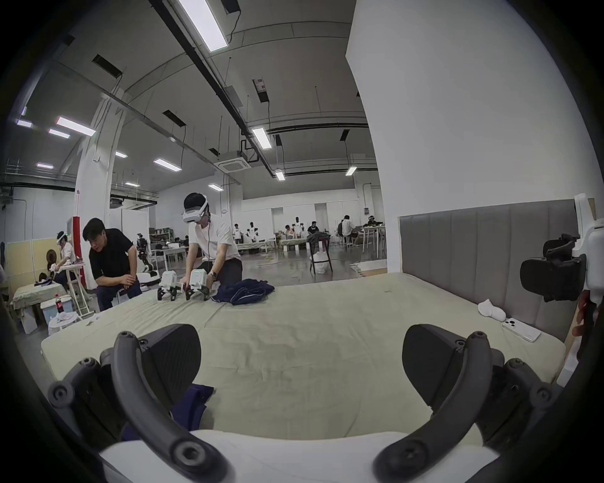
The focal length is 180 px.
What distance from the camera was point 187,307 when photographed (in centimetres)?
79.9

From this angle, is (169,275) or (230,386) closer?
(230,386)

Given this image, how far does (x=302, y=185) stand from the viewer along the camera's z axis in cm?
865.4

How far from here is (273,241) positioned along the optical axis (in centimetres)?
847.6

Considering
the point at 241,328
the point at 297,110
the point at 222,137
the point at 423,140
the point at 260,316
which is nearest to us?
the point at 241,328

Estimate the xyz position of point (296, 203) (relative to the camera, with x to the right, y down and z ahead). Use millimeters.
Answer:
(-295, -1858, 8544)

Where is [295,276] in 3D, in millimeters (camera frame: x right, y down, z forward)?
(-130, 663, 3437)

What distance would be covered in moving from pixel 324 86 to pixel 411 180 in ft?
18.14

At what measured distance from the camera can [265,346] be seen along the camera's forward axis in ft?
1.59

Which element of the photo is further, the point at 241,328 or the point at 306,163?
the point at 306,163

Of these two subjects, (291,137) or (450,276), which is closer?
(450,276)

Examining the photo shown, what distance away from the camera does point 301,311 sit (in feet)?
2.39

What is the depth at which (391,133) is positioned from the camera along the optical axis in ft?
3.83

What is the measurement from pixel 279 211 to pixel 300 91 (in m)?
5.40

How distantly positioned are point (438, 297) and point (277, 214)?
8238mm

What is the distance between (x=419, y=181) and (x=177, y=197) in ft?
37.88

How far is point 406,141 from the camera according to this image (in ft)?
3.27

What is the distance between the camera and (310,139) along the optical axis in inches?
308.05

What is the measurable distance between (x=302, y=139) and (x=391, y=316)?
350.93 inches

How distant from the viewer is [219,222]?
4.728 ft

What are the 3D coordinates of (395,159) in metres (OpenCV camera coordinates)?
(0.747, -0.658, 1.208)

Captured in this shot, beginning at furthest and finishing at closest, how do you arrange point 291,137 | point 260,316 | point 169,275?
point 291,137 > point 169,275 > point 260,316

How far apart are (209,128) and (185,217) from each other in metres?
6.72
